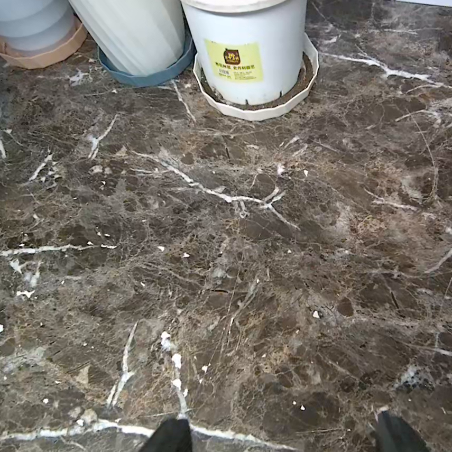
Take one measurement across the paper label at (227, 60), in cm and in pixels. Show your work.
Physical span: about 6.0 cm
Opposite edges: (209, 59), (260, 63)
Apparent span = sqrt((260 - 209)^2 + (63 - 59)^2) = 51 px
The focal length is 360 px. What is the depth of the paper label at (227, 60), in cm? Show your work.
Distance from the camera = focal length * physical span / apparent span = 360 * 6.0 / 51 = 42.4 cm
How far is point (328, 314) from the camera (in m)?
0.350
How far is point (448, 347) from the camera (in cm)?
33.4
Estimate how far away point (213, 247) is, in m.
0.384
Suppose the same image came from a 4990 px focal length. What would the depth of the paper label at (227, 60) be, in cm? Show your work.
Distance from the camera = focal length * physical span / apparent span = 4990 * 6.0 / 51 = 587.1 cm
